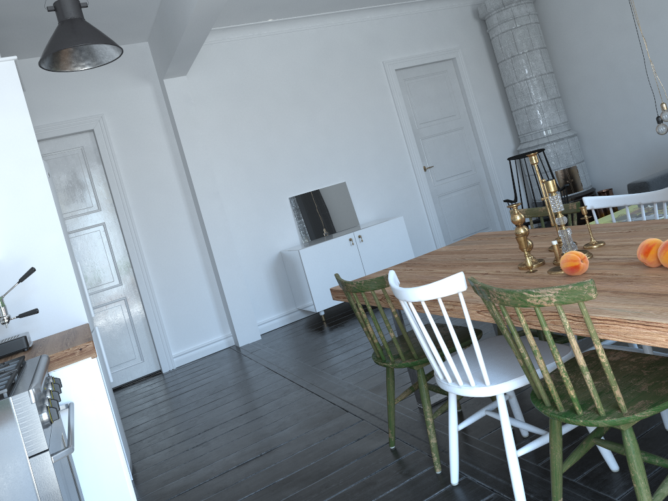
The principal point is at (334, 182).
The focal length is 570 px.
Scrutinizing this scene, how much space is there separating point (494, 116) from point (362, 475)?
5666 millimetres

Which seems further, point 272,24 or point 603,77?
point 603,77

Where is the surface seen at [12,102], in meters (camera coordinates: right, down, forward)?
(-1.73, -0.42, 3.08)

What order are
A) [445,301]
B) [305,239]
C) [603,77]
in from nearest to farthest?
1. [445,301]
2. [305,239]
3. [603,77]

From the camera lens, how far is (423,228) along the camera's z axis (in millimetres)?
6694

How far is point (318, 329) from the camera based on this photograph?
5285 millimetres

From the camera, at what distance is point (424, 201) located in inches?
264

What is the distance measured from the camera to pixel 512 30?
693cm

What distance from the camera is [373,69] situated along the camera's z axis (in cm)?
669

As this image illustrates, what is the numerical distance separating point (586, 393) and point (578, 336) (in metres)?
1.15

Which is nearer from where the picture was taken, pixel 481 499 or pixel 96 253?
pixel 481 499

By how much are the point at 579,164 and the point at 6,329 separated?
242 inches

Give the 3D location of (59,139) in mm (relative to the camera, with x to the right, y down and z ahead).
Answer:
(-2521, -386, 5267)

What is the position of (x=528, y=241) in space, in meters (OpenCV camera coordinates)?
(0.74, 0.22, 2.18)

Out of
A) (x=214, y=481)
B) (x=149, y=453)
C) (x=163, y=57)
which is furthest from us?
(x=163, y=57)

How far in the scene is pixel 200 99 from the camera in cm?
580

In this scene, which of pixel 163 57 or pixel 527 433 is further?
pixel 163 57

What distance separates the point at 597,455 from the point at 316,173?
442 cm

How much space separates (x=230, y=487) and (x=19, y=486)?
1.26 metres

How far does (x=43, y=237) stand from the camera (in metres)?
3.06

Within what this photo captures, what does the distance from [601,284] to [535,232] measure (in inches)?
46.5

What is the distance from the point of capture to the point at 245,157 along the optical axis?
5921 mm

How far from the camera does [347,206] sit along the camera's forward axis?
6294 millimetres
